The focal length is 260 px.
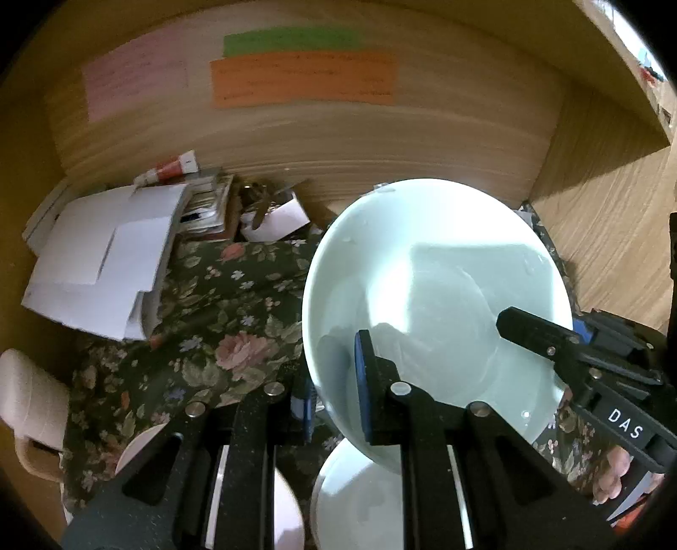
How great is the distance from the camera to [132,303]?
0.461 feet

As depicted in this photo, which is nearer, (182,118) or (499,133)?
(182,118)

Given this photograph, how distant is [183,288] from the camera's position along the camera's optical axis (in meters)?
0.22

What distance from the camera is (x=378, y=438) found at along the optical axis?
0.06 m

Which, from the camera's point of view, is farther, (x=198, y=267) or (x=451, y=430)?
(x=198, y=267)

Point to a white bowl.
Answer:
[360, 508]

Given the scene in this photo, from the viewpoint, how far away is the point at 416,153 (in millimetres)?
318

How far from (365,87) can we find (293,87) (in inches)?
3.24

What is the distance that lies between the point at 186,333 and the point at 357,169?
0.30 meters

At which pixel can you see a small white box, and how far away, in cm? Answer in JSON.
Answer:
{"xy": [275, 216], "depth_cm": 27.0}

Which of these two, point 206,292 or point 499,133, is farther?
point 499,133

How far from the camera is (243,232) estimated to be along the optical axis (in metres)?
0.25

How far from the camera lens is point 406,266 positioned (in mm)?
149

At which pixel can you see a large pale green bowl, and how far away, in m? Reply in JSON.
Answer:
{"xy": [436, 296], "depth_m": 0.148}

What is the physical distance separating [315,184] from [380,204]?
0.23m

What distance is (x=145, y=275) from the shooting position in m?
0.15

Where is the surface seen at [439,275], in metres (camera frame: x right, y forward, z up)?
(0.062, 0.151, -0.002)

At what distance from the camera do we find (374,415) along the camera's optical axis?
68mm

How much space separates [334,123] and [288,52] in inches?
4.12

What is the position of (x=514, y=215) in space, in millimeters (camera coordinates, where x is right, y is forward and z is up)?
(103, 124, 33)

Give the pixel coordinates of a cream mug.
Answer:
(30, 406)

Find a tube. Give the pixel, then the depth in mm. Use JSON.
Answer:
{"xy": [174, 167], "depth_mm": 253}

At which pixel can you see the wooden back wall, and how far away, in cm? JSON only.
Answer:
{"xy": [381, 140], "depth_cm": 29.7}
